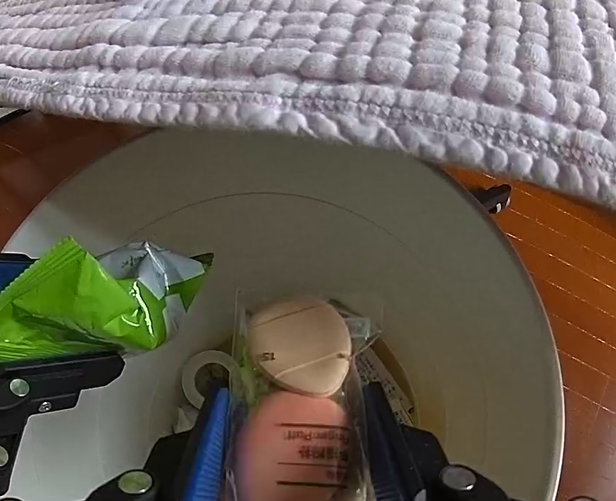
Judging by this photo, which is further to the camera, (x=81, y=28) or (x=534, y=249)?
(x=534, y=249)

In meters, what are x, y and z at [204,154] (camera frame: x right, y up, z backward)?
(-0.053, 0.050, -0.219)

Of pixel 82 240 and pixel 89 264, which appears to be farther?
pixel 82 240

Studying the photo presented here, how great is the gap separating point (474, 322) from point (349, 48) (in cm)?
11.3

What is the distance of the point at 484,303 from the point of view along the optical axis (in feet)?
0.52

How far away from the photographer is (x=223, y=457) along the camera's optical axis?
0.10 meters

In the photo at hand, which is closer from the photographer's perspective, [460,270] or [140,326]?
[140,326]

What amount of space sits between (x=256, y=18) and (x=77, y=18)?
0.279ft

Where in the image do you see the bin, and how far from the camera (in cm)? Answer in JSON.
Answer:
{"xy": [496, 314], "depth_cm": 15.4}

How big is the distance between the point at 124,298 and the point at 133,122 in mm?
58

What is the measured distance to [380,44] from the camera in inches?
3.82

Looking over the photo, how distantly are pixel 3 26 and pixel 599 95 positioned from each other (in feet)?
0.80

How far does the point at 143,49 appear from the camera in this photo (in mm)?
113

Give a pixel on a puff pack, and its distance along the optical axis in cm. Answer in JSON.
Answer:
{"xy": [301, 421], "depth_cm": 10.1}

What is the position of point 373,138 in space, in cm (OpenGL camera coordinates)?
(1.3, 2.3, -8.7)

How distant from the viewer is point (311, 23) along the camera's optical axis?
0.347 ft

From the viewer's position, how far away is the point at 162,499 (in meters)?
0.07

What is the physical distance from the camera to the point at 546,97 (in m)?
0.08

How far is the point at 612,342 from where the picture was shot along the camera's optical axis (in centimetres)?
83.4
